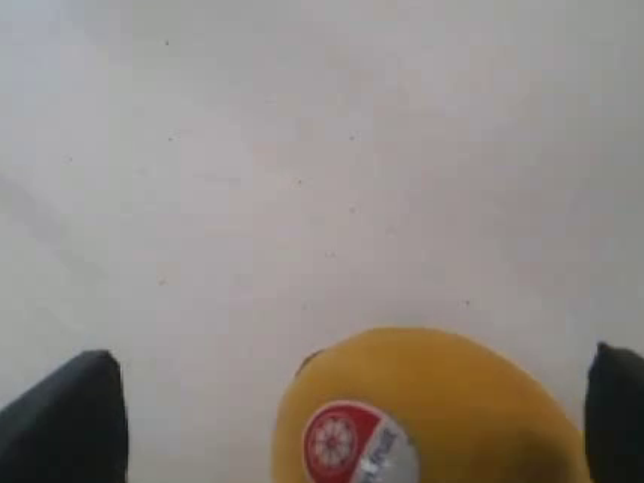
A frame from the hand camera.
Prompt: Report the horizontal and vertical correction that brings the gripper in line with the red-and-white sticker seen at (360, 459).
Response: right 0.1 cm; down 1.1 cm

